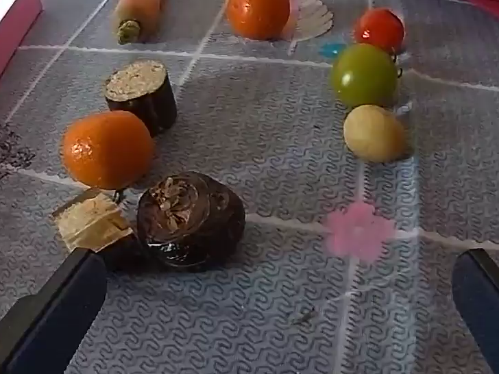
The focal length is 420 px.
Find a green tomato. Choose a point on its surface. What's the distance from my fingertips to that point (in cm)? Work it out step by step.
Where the fingertips would meet: pixel (282, 242), depth ≈ 12.9 cm
Green tomato: pixel (364, 76), depth ≈ 20.2 cm
Ahead = object depth - fingertip depth = 20.2 - 12.9 = 7.3 cm
Right of the fingertips ≈ 4.1 cm
Down from the fingertips ≈ -6.1 cm
Total distance = √(ahead² + right² + down²) = √(7.3² + 4.1² + (-6.1)²) = 10.4 cm
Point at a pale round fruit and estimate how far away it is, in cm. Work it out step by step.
Location: (373, 131)
Opposite edges: (343, 133), (405, 133)
Size in pixels = 405 - 343 = 62 px
Real size ≈ 2.8 cm
Depth = focal length × real size / size in pixels = 420 × 2.8 / 62 = 19.0 cm
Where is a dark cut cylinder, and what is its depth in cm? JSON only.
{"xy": [140, 88], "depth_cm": 19.7}
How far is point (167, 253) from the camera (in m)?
0.144
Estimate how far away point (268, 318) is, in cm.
14.5
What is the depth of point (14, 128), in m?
0.218
